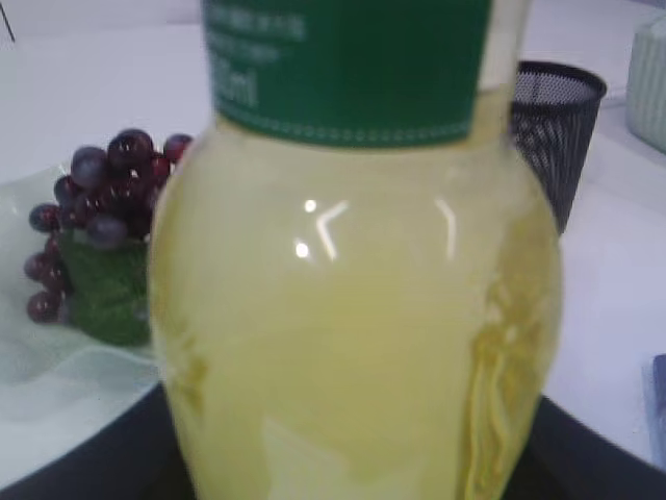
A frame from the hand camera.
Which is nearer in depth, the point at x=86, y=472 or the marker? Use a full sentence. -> No marker in view, so I can't say.
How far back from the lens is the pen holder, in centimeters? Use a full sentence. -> The pen holder has a depth from the camera of 29.5 cm.
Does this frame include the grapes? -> yes
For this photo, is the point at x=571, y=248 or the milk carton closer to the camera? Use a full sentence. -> I can't answer that: there isn't a milk carton in the photo.
